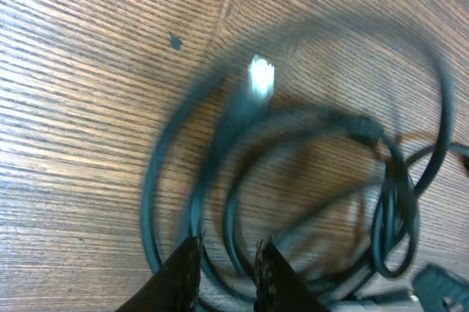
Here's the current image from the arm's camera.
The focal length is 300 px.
Query: What's the hand-relative offset to the metal-tipped plug seen at (260, 71)? I need it in inches. Answer in a sentence.
Result: That's 0.5 inches to the right, 1.8 inches up and 2.5 inches forward.
